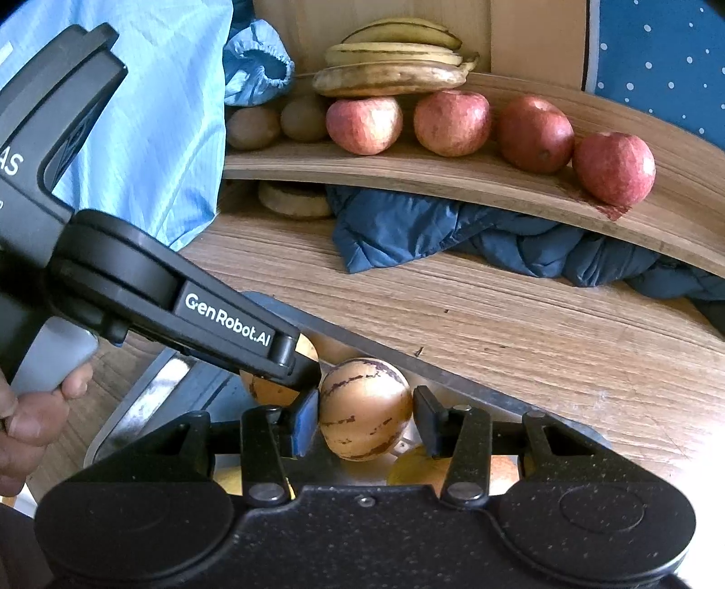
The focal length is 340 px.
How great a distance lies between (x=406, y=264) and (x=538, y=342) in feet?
0.398

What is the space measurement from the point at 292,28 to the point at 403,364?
36.4cm

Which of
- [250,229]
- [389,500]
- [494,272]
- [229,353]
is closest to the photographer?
[389,500]

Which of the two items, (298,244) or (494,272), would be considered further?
(298,244)

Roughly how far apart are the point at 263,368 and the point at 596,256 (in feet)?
0.826

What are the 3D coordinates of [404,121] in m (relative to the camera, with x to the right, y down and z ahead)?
(0.033, -0.167, 0.262)

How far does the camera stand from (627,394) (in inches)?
6.73

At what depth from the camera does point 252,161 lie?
0.980 feet

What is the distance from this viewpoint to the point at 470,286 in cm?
25.0

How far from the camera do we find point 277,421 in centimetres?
9.6

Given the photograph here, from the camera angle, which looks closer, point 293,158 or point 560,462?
point 560,462

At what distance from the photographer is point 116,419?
0.179m

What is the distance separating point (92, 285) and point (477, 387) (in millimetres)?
181

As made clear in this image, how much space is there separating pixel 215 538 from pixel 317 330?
178 millimetres

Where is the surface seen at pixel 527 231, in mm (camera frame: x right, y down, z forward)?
(124, -62, 234)

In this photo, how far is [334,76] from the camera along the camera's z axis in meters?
0.225

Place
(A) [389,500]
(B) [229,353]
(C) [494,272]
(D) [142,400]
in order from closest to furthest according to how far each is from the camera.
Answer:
(A) [389,500] < (B) [229,353] < (D) [142,400] < (C) [494,272]

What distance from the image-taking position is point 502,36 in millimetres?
208

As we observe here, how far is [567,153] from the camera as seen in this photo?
0.204m

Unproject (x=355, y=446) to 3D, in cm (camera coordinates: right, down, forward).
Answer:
(-0.5, 5.3, 12.8)

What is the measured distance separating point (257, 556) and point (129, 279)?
0.234ft

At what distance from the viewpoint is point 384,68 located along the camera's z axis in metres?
0.203
